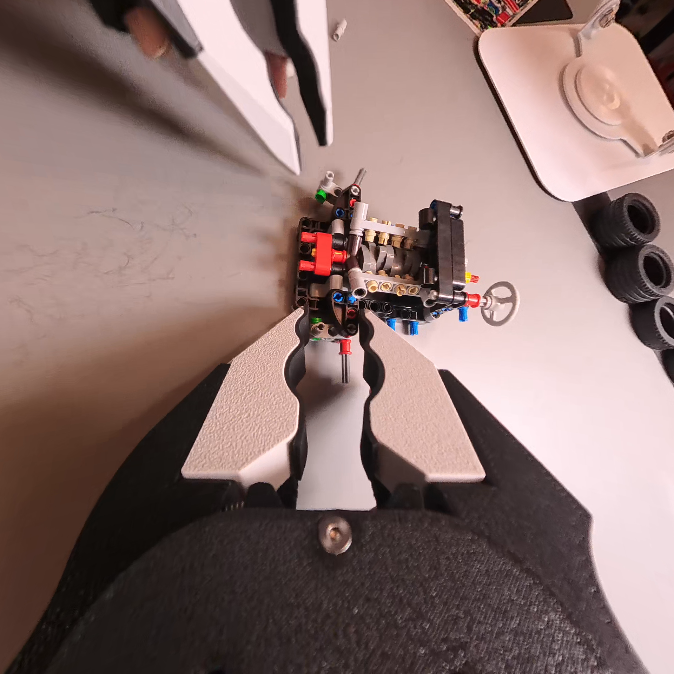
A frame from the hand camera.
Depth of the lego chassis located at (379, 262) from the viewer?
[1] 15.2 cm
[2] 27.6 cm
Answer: 1
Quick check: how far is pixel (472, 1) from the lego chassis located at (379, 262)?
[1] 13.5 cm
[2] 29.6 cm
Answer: 2
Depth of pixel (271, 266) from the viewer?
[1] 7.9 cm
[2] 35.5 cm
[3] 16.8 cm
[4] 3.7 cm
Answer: 3
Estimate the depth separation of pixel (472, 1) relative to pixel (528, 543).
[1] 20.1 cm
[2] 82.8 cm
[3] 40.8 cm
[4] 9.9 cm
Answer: 1
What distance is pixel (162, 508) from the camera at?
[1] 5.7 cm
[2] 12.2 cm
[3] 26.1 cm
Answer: 1
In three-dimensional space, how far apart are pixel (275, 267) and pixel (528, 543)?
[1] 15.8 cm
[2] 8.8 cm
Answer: 1
